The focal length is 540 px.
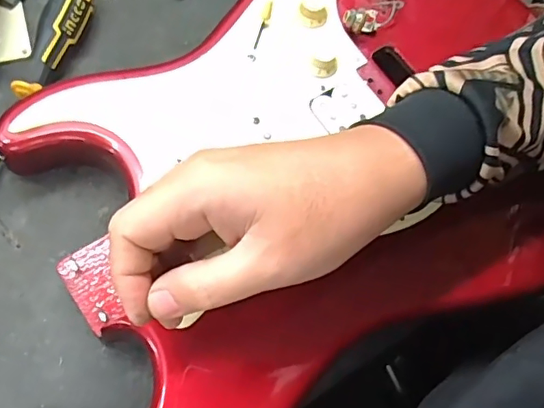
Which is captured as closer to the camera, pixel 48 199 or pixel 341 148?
pixel 341 148

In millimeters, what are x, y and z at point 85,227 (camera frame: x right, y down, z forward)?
(-131, 16, 367)

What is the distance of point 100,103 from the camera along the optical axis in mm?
359

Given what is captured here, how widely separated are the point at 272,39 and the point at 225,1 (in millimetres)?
90

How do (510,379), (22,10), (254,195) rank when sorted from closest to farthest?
(254,195) < (510,379) < (22,10)

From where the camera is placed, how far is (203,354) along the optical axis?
0.974ft

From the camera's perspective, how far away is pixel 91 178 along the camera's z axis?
1.255 feet

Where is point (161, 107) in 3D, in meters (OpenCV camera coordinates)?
(-0.074, -0.064, 0.361)

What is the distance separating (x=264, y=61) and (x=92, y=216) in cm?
16.3

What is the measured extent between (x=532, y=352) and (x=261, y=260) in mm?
167

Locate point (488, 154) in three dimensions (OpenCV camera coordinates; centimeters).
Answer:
(10.8, -2.4, 29.5)

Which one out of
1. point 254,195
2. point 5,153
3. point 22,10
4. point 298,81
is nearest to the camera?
point 254,195

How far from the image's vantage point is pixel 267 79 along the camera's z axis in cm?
38.4

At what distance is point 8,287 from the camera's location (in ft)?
1.12

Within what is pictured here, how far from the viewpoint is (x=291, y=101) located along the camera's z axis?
380 millimetres

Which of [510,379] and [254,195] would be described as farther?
[510,379]

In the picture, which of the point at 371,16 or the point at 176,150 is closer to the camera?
the point at 176,150

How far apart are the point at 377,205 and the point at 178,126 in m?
0.15

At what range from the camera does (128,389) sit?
0.33m

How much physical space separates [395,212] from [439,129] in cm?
5.7

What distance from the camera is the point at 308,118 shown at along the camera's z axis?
0.38m

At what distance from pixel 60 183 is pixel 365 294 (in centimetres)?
22.3

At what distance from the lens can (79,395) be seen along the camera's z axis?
0.32 meters
